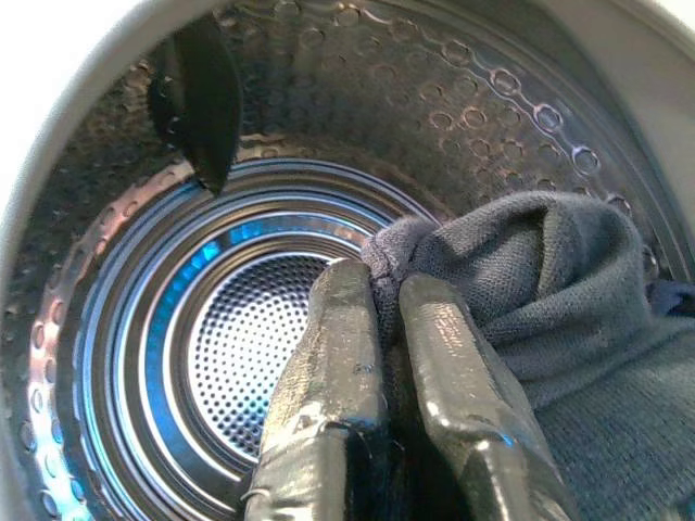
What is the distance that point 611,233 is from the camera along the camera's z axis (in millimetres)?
105

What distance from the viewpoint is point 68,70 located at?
176 mm

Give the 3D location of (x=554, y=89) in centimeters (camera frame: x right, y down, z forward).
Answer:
(16.0, -13.3, 34.6)

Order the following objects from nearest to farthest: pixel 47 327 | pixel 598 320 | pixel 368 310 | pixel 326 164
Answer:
pixel 368 310
pixel 598 320
pixel 47 327
pixel 326 164

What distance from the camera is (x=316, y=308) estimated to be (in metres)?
0.074

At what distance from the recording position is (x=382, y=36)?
1.296ft

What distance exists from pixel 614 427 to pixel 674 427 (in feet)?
0.036

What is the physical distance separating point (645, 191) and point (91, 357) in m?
0.603

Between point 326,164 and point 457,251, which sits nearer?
point 457,251

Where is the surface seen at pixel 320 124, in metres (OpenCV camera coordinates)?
(-0.040, -0.180, 0.591)

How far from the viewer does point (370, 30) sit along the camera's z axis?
0.393 m

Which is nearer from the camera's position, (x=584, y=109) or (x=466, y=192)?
(x=584, y=109)

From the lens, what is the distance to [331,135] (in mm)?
614

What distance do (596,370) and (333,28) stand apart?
0.383 metres

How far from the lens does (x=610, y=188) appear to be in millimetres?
360

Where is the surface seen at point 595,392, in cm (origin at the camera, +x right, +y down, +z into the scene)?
(5.5, 3.0, 9.8)

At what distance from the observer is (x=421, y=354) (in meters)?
0.064

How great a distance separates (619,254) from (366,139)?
0.530 meters

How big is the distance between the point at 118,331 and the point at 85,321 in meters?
0.051

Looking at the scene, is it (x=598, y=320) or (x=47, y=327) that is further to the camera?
(x=47, y=327)

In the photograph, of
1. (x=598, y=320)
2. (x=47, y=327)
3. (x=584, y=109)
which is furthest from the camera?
(x=47, y=327)

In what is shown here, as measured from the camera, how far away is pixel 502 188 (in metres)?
0.480

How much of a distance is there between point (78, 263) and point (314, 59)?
352 millimetres
